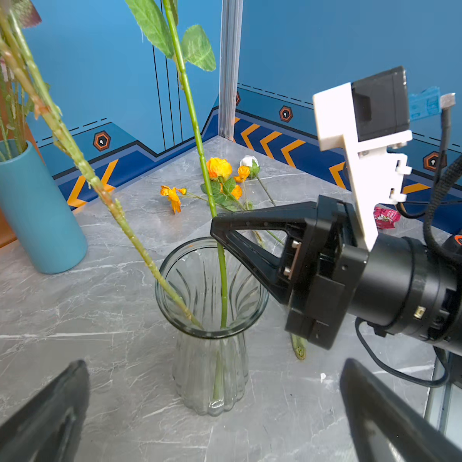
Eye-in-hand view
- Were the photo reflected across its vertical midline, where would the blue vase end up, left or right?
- right
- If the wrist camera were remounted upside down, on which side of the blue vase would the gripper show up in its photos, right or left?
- left
